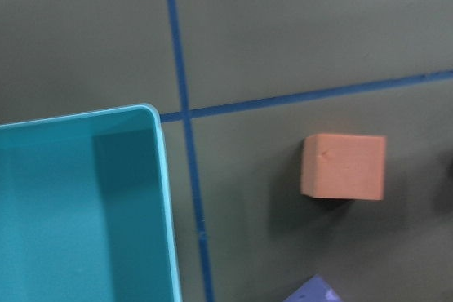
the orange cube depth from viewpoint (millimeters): 364
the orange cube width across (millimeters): 78
